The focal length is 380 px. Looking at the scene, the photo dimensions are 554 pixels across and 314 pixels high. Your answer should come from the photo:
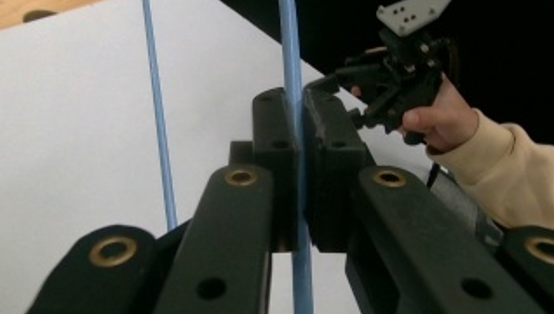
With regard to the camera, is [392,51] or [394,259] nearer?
[394,259]

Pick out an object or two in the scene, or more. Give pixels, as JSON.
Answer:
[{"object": "wire", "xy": [291, 53]}]

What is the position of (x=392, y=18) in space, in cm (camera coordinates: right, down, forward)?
(11.0, -13.2, 36.1)

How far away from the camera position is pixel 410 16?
1.153 ft

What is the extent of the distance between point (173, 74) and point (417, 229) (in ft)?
1.464

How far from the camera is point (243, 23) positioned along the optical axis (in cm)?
61.1

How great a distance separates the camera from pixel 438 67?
1.233 feet

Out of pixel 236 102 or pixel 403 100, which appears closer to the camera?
pixel 403 100

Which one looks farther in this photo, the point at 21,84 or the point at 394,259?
the point at 21,84

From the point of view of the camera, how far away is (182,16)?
0.555 metres

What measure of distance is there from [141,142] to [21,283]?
165 millimetres

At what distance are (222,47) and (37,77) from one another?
0.803 ft

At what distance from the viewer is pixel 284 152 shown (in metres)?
0.087

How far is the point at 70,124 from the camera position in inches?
14.29

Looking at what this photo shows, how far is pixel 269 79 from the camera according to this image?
0.541m

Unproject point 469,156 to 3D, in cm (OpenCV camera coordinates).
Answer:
(20.2, -0.1, 39.9)

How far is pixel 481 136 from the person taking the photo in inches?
15.26

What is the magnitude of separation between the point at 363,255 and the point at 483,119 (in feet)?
1.225
